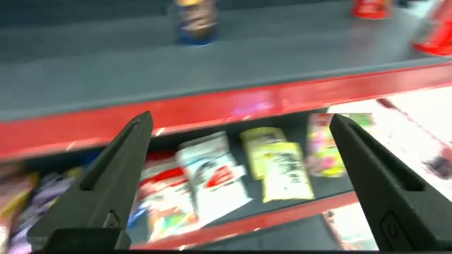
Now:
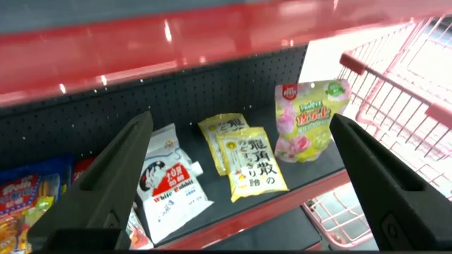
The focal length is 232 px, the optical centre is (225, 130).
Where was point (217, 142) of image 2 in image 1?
[256, 151]
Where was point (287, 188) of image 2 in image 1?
[312, 197]
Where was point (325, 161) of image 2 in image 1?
[347, 179]
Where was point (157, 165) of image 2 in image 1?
[210, 164]
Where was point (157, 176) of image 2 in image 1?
[209, 173]
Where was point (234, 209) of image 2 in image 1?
[266, 207]
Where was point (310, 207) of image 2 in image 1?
[329, 218]
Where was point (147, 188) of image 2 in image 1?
[202, 181]
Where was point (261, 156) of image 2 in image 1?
[292, 168]
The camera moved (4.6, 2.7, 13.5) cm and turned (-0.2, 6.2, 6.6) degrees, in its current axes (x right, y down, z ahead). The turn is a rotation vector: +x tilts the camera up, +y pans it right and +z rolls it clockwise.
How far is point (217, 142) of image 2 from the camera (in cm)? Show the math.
Match in image 1: (256, 151)
Lens distortion: small
Without the rotation = (256, 151) rotated by (0.2, -6.2, -6.6) degrees = (233, 148)
Parallax in x = 233 − 217 = 16 px
Pixels from centre = 233 − 225 = 8 px
Depth = (focal length × move right − pixels from centre × move ahead) / parallax = (232 × 4.6 − 8 × 13.5) / 16 = (1067.2 − 108) / 16 = 959.2 / 16 = 60.0 cm
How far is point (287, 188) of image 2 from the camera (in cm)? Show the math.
Match in image 1: (312, 197)
Lens distortion: small
Without the rotation = (312, 197) rotated by (0.2, -6.2, -6.6) degrees = (291, 185)
Parallax in x = 291 − 287 = 4 px, too small to triangulate
Estimated depth ≈ 53.4 cm
